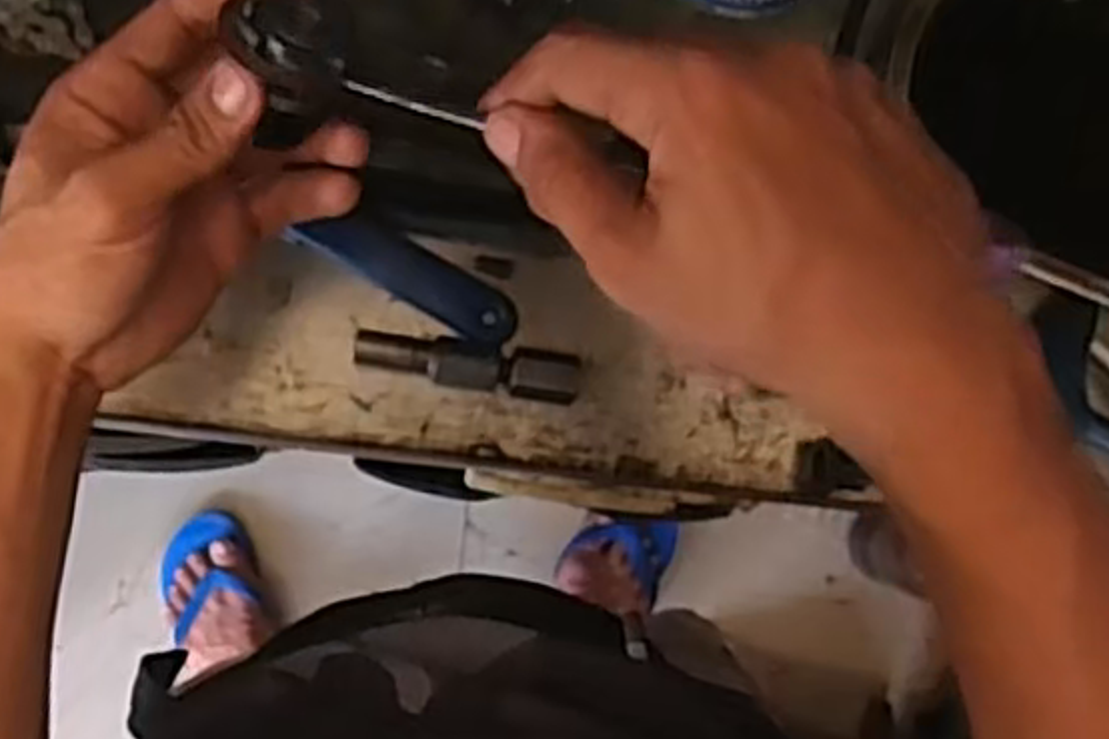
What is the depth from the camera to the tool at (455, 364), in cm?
53.0
